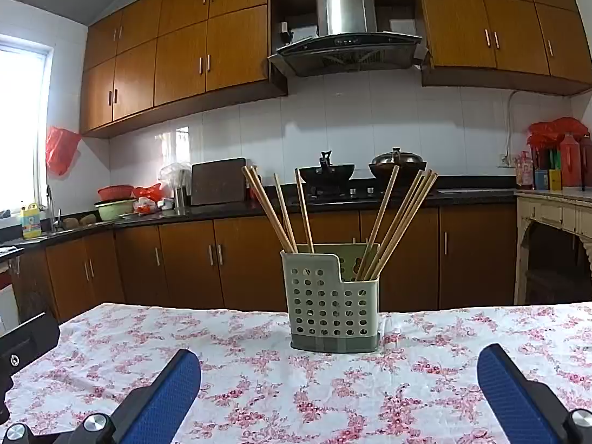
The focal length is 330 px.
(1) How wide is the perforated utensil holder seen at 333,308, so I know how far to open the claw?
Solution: 12.5 cm
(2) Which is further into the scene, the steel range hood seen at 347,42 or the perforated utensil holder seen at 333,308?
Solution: The steel range hood
